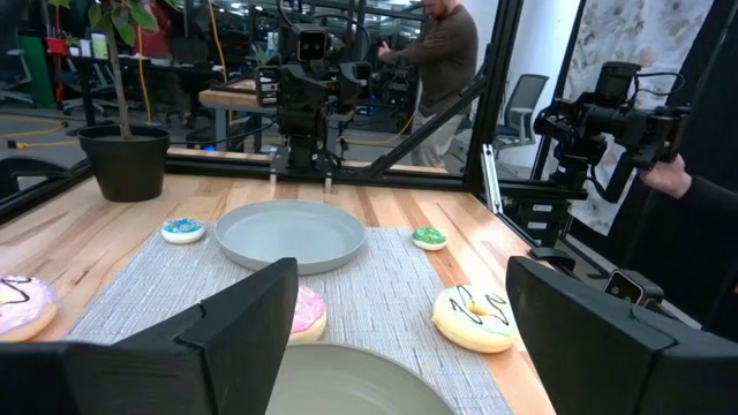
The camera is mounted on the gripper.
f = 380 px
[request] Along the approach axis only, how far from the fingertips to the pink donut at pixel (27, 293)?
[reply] roughly 6.7 inches
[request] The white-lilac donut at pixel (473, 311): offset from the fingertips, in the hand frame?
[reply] right 3.4 inches, then down 6.2 inches, then forward 8.3 inches
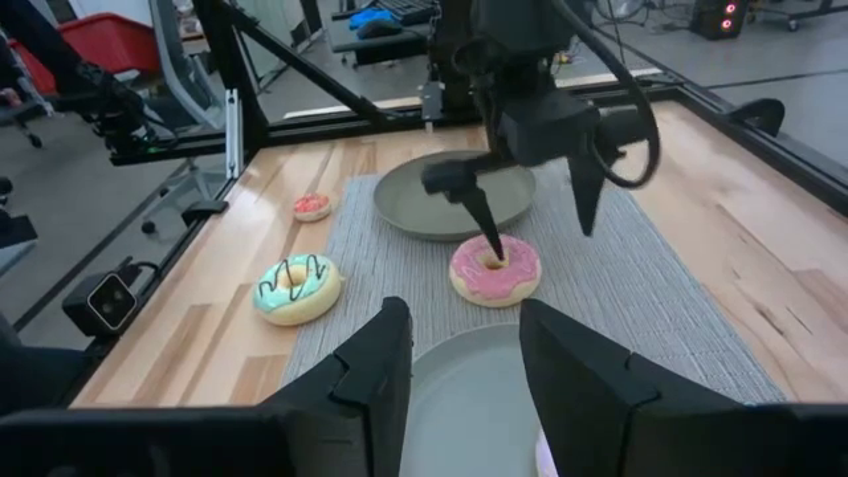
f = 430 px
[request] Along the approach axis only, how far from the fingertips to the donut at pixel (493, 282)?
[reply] roughly 9.5 inches
